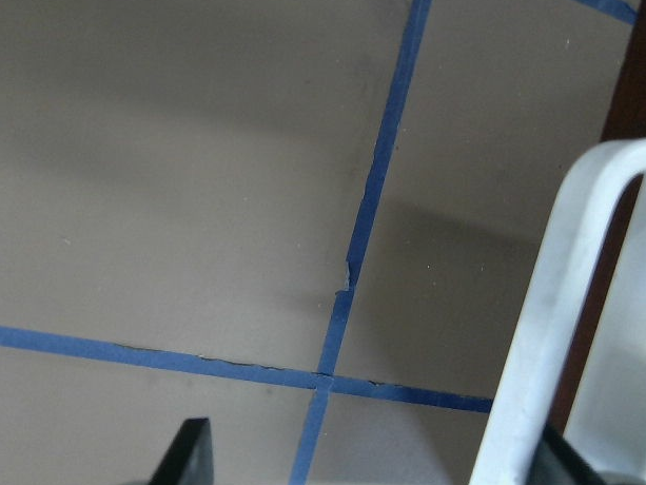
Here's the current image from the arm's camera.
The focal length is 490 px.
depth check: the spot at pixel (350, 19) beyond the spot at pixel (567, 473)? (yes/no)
Yes.
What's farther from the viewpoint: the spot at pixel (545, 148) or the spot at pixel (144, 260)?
The spot at pixel (545, 148).
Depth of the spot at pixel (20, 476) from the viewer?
Around 9.9 inches.
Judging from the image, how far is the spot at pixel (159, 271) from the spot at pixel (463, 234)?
Around 6.6 inches.
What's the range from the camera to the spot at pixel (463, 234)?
Around 11.1 inches.
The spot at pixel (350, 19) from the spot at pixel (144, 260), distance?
Around 6.3 inches.
